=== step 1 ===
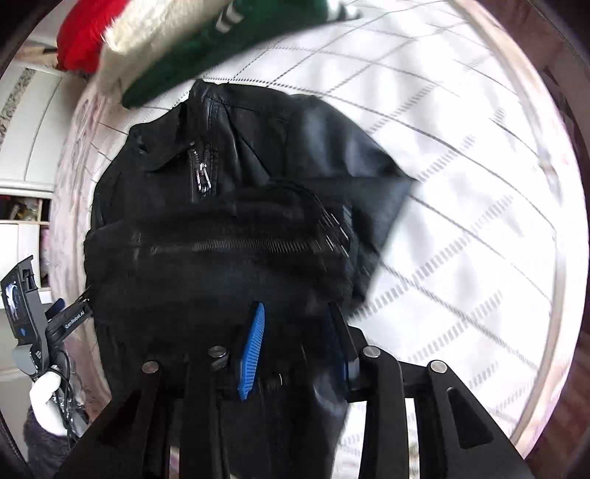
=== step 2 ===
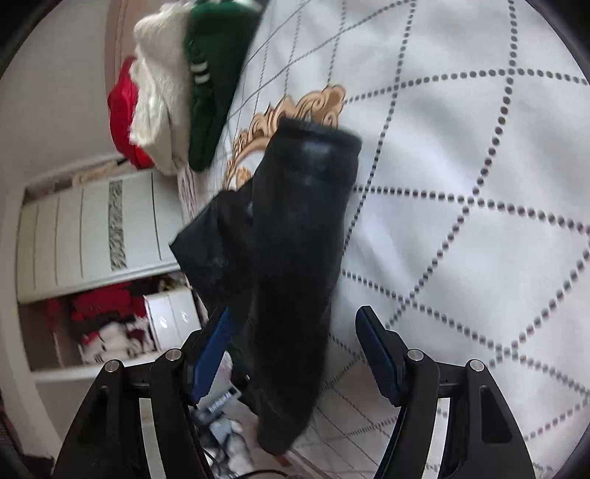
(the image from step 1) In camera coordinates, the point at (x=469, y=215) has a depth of 0.132 meters.
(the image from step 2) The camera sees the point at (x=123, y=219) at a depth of 1.524 meters.
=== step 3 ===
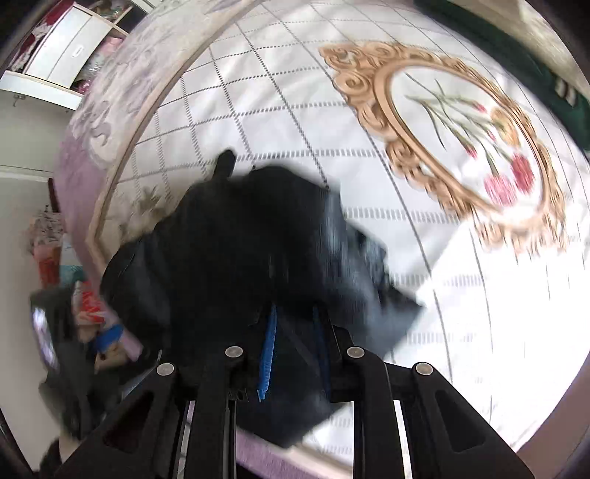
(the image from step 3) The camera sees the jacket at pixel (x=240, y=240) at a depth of 0.124 meters.
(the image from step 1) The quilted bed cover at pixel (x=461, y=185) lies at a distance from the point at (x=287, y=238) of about 0.139 meters.
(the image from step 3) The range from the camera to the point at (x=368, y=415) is 0.050 meters.
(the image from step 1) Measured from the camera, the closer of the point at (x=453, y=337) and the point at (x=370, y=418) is the point at (x=370, y=418).
